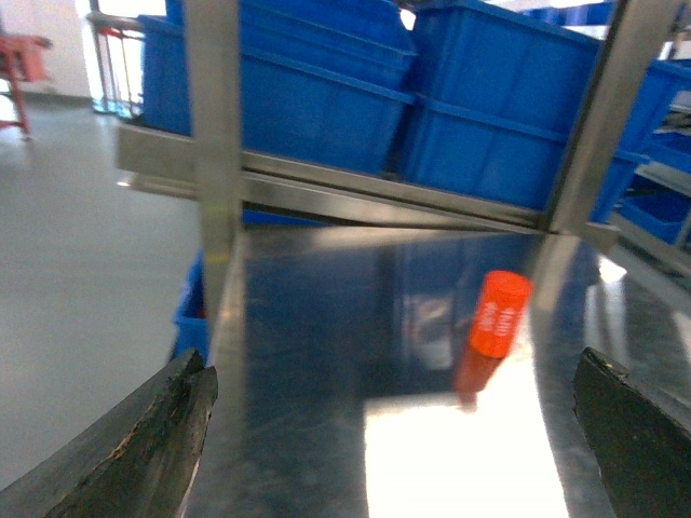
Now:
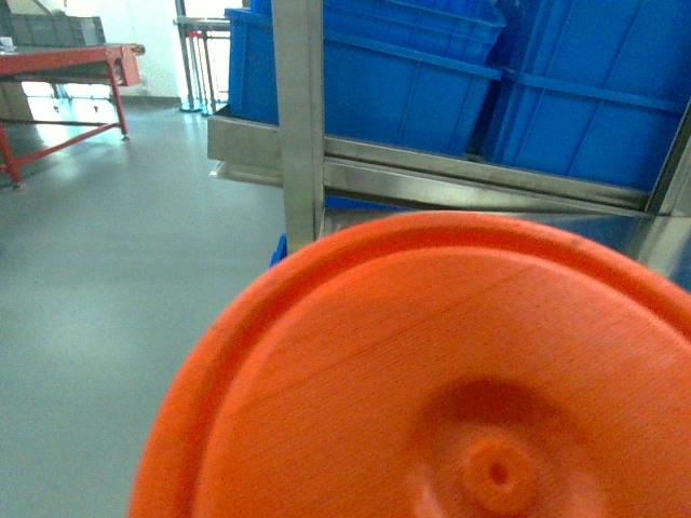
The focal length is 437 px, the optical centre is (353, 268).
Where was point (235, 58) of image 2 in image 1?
[149, 66]
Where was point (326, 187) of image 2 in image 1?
[243, 201]
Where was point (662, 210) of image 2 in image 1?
[553, 229]
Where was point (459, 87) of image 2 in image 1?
[375, 109]
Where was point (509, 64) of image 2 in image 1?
[420, 90]
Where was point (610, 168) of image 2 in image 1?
[511, 190]
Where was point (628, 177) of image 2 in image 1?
[525, 198]
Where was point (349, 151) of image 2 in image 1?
[267, 166]
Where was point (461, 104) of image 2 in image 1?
[377, 125]
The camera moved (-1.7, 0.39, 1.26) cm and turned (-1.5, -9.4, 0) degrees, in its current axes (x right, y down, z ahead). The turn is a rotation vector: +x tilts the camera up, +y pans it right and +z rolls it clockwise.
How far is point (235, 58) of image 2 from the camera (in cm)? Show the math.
Match in image 1: (149, 66)
Lens distortion: small
Corrected for the turn = (149, 66) rotated by (1.5, 9.4, 0) degrees = (229, 65)
Disparity in y = 65 − 58 = 7 px, too small to triangulate
Estimated depth ≈ 71.5 cm
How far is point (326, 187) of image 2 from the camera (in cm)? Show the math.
Match in image 1: (243, 201)
Lens distortion: small
Corrected for the turn = (243, 201) rotated by (1.5, 9.4, 0) degrees = (317, 191)
Disparity in x = 317 − 326 = -9 px, too small to triangulate
Estimated depth ≈ 72.1 cm
